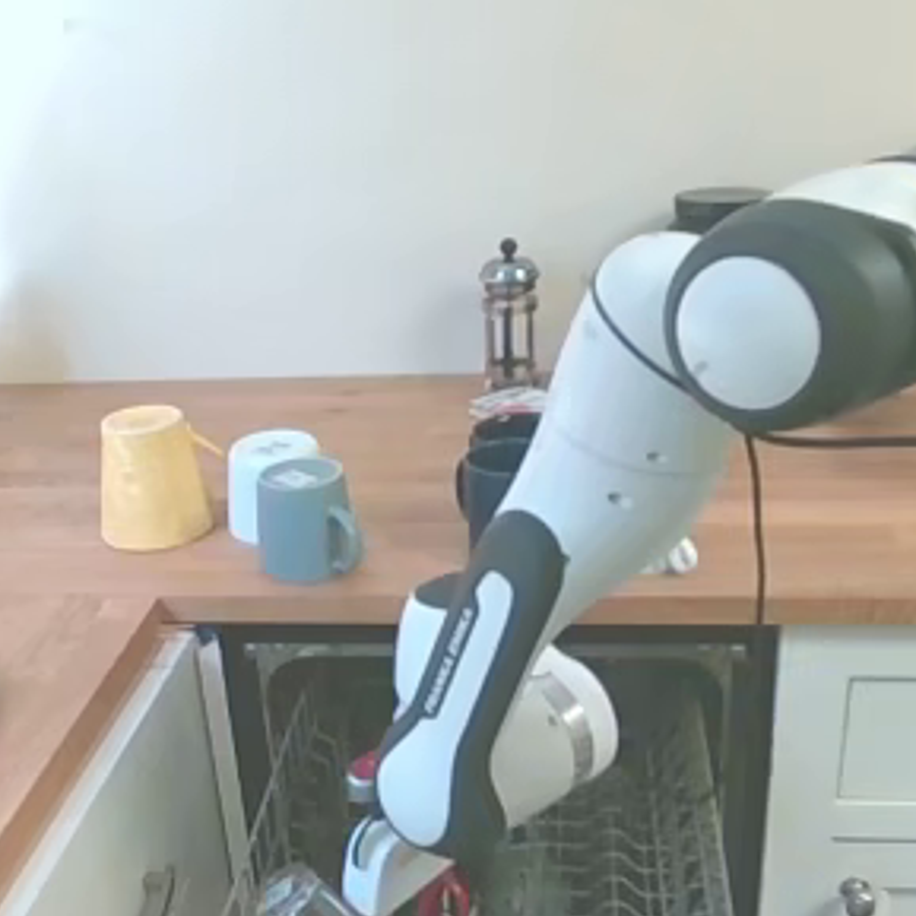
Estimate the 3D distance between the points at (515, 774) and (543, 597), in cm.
13.3
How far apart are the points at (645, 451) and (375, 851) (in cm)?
38.5
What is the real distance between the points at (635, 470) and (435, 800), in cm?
24.8
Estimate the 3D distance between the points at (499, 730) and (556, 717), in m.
0.090
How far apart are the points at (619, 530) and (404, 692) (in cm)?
25.7
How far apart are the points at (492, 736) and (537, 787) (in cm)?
7.0
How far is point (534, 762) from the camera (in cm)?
81.3
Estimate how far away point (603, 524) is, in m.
0.718
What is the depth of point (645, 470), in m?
0.705
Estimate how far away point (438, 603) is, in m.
0.892
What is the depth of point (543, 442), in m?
0.748
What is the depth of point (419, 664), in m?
0.896
